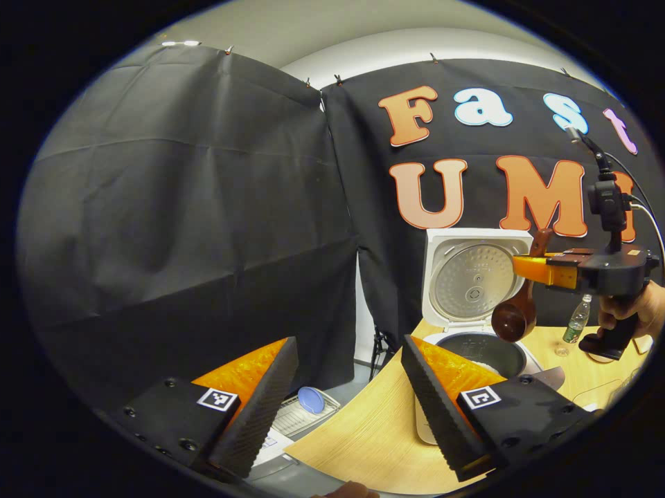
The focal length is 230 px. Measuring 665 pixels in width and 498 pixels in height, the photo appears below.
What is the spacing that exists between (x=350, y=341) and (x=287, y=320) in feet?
2.00

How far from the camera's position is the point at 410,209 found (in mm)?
867

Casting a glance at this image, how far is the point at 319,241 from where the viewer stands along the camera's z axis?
819 millimetres

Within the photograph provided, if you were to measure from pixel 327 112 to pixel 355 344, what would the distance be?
148.8 cm

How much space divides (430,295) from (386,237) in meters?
0.61

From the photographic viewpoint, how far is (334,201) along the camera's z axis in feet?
3.08

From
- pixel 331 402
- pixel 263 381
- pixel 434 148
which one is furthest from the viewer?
pixel 331 402

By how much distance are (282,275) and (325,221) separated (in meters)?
0.32

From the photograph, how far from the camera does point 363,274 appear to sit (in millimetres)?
1085

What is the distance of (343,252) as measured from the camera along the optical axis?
965mm

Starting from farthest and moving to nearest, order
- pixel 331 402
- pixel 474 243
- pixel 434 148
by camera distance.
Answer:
pixel 331 402, pixel 434 148, pixel 474 243

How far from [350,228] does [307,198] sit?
305 millimetres

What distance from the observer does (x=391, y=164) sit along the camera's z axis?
0.87 meters

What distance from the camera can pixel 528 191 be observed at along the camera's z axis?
49.7 centimetres

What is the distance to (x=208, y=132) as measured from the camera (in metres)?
0.45

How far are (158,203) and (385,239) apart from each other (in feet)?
2.96

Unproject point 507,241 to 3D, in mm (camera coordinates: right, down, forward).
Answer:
(332, -16, 327)

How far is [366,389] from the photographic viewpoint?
0.42 metres

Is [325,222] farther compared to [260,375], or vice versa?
[325,222]

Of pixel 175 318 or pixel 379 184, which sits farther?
pixel 379 184

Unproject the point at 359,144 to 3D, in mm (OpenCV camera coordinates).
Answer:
(122, -569, 952)

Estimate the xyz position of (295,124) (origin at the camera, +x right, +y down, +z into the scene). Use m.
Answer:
(-0.161, -0.589, 0.778)
